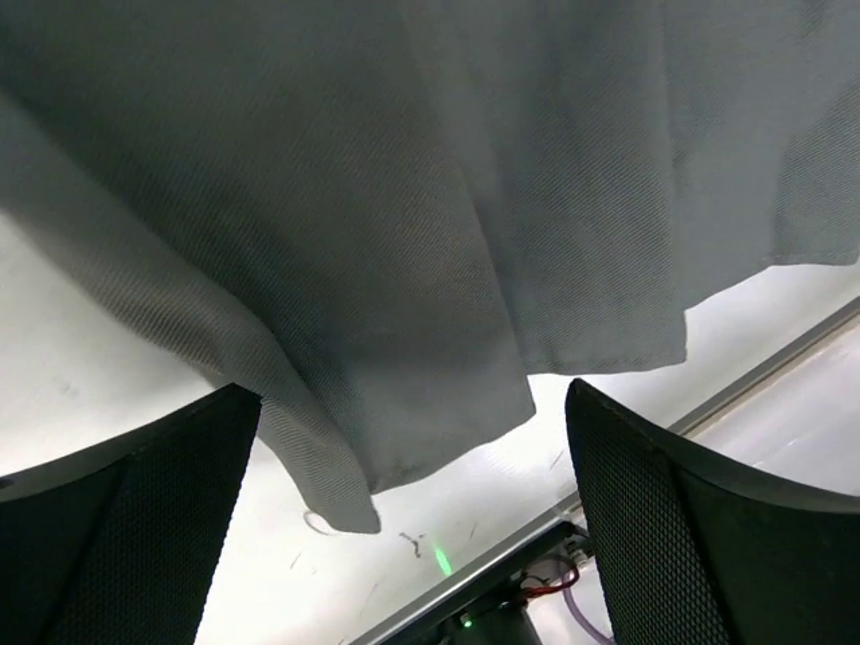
how far from the fabric @ column 380, row 211 are the gripper tips right now
[centimetres] No need to be exact. -> 5cm.
